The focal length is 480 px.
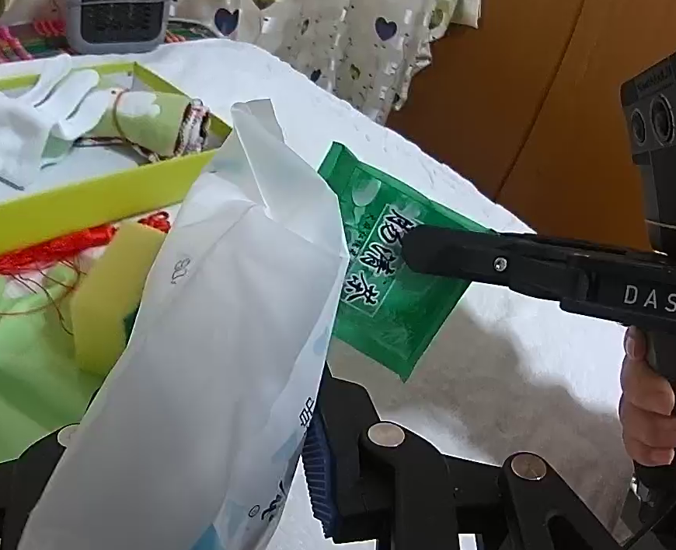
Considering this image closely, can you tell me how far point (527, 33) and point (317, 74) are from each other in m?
0.497

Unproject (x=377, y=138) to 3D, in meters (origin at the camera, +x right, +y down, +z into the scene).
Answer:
(0.042, -0.131, 0.458)

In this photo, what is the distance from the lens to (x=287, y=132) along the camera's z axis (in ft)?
1.331

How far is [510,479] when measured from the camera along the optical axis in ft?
0.244

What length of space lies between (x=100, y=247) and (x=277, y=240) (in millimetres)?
190

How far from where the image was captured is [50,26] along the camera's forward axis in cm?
45.6

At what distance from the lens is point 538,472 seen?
0.075m

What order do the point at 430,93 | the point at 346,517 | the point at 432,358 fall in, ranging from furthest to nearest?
the point at 430,93 → the point at 432,358 → the point at 346,517

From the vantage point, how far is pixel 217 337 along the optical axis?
72 millimetres

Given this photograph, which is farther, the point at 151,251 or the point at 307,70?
the point at 307,70

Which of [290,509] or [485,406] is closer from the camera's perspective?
[290,509]

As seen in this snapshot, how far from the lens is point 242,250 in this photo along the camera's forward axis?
0.263 ft

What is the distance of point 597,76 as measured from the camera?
0.853 m

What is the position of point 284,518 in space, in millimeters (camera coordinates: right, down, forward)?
(-16, 99, 176)

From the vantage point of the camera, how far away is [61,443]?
7.0 cm

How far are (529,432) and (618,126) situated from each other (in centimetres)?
88.1

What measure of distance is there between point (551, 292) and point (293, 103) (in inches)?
14.62

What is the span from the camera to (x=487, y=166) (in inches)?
43.06

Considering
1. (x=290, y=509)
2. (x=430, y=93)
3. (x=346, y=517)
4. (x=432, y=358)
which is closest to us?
(x=346, y=517)

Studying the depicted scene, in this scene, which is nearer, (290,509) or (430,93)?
(290,509)

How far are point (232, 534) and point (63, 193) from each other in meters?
0.195

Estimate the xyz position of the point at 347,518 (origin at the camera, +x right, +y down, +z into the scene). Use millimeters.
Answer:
(4, 40, 72)

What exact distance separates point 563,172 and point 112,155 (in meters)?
0.985
